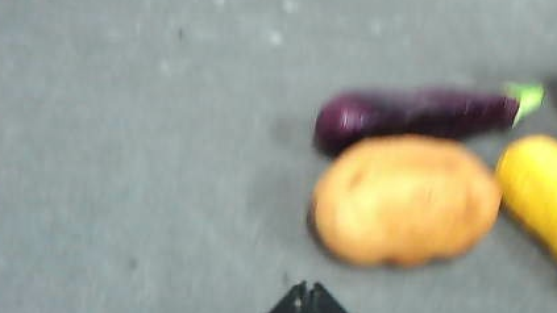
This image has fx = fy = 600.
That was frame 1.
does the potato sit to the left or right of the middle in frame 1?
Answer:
Right.
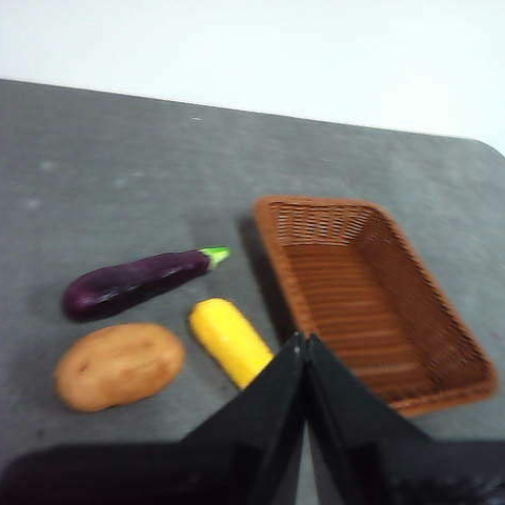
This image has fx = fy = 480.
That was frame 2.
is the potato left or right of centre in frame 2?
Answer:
Left.
